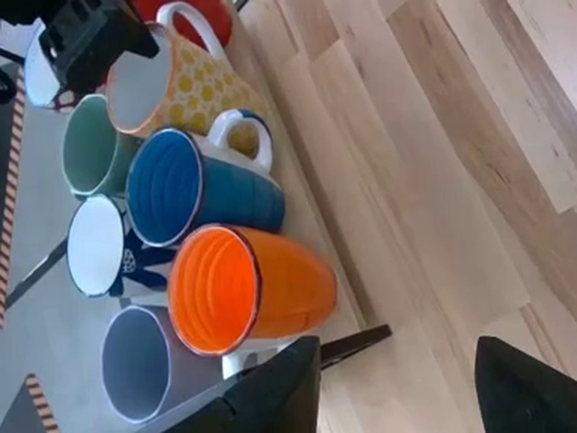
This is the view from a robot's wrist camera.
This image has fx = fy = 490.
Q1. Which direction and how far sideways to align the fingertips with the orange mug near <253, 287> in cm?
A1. Left by 7.7 cm.

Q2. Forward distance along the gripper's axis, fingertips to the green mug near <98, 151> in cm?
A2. 34.4 cm.

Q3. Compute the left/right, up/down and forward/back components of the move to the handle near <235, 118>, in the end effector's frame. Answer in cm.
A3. Left by 10.2 cm, up by 4.2 cm, forward by 27.1 cm.

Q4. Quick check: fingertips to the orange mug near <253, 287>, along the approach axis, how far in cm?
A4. 18.1 cm.

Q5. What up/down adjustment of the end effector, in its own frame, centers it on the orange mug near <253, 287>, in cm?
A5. Down by 5.3 cm.

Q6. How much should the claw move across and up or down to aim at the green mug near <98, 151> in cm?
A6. Left by 24.5 cm, up by 1.3 cm.

